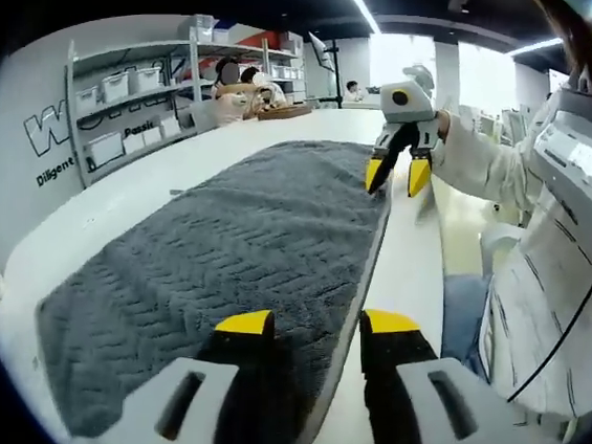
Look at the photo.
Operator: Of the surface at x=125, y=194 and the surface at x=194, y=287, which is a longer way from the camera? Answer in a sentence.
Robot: Of the pair the surface at x=125, y=194 and the surface at x=194, y=287, the one farther out is the surface at x=125, y=194.
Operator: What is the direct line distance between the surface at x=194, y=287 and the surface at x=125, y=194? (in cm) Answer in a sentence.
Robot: The surface at x=194, y=287 and the surface at x=125, y=194 sit about 45.2 cm from each other.
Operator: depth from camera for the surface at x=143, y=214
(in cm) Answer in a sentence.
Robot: The z-distance from the camera to the surface at x=143, y=214 is 31.9 cm.
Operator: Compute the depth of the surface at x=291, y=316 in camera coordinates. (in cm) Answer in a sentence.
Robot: The camera sees the surface at x=291, y=316 at a depth of 14.5 cm.
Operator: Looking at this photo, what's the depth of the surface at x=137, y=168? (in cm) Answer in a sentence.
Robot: The scene depth at the surface at x=137, y=168 is 69.4 cm.
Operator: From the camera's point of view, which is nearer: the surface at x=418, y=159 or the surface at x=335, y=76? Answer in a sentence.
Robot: In the comparison between the surface at x=418, y=159 and the surface at x=335, y=76, the closer to the camera is the surface at x=418, y=159.
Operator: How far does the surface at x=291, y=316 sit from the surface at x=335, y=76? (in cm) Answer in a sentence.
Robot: Taking depth into account, the surface at x=335, y=76 and the surface at x=291, y=316 are 232.0 cm apart.
